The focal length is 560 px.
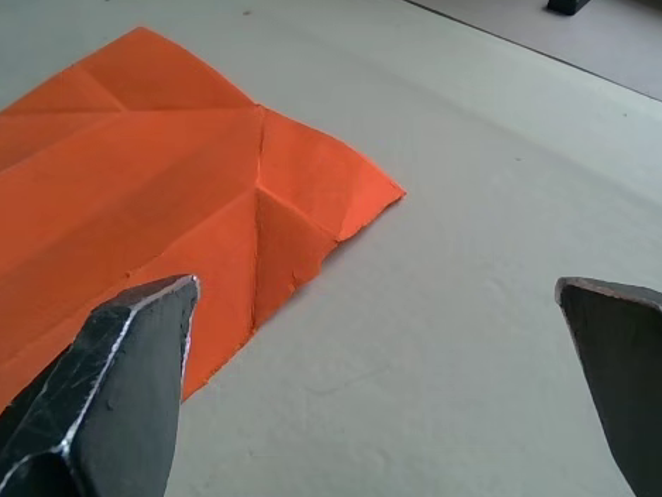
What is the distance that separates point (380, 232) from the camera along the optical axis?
179 mm

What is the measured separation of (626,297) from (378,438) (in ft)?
0.25

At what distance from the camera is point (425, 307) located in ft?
0.53

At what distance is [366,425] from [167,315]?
0.07m

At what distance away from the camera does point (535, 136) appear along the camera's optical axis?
205mm

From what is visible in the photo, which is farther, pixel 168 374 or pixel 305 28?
pixel 305 28

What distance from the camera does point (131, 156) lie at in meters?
0.20

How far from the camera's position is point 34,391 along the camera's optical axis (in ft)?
0.21

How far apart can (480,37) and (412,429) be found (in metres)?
0.19

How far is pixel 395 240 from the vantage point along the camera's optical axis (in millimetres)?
177

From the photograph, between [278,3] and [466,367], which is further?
[278,3]

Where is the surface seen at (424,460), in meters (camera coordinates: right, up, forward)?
(0.023, -0.051, 0.134)

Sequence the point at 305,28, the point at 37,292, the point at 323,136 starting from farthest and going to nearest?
the point at 305,28 > the point at 323,136 > the point at 37,292

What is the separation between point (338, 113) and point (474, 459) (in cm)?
13.1

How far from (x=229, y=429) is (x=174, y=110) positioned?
127 mm

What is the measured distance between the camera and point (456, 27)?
25.4 cm

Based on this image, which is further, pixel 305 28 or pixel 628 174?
pixel 305 28

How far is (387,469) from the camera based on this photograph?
0.13m

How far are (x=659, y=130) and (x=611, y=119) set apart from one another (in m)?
0.02

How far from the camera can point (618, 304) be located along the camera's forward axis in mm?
83

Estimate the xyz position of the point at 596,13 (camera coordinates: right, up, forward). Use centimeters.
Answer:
(13.0, 11.5, 26.0)

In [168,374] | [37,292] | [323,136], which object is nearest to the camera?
[168,374]

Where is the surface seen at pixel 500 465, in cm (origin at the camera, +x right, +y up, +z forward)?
(4.1, -5.2, 13.2)
